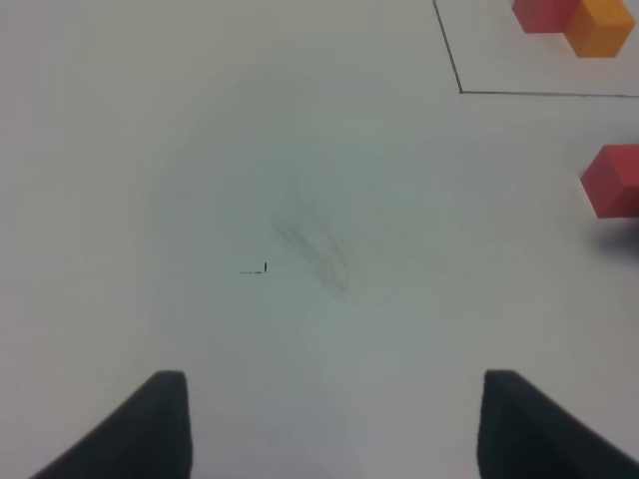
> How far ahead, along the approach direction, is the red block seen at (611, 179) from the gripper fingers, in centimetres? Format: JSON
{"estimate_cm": 34.1}
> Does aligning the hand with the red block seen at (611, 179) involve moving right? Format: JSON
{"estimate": true}
